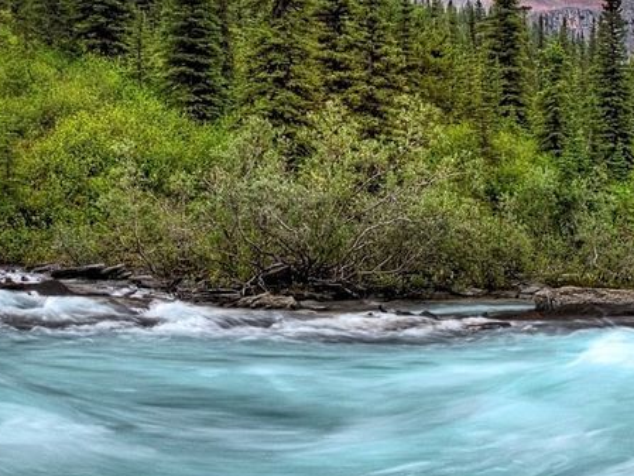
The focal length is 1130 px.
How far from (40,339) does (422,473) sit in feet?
41.2

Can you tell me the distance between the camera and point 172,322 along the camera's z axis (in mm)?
25552

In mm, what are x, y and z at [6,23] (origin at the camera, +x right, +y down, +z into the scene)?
(-19663, -13657, 70859)

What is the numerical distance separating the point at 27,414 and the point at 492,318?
1402cm

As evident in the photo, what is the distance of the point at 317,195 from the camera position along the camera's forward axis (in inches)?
1250

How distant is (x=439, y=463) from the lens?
1255 centimetres

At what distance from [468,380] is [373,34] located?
41169 millimetres

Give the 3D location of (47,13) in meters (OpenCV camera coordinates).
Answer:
(-19.10, -15.98, 79.17)

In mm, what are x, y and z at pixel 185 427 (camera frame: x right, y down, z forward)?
(-1668, 2388, 14740)

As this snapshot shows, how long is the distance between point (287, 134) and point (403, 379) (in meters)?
32.2

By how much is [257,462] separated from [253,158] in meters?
21.5

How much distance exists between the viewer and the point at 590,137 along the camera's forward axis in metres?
78.1

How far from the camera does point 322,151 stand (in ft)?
107

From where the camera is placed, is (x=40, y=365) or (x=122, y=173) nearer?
(x=40, y=365)

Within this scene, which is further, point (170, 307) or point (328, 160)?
point (328, 160)

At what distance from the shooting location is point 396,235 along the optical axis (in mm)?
32819

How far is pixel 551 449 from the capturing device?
13.0 metres

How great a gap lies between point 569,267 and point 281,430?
27.7 m

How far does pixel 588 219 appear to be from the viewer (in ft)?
144

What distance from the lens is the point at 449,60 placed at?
248 feet

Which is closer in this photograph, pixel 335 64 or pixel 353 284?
pixel 353 284

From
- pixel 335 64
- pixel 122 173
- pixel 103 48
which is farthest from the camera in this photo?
pixel 103 48

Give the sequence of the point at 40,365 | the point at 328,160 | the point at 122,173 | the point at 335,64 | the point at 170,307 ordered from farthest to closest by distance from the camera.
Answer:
the point at 335,64 → the point at 122,173 → the point at 328,160 → the point at 170,307 → the point at 40,365
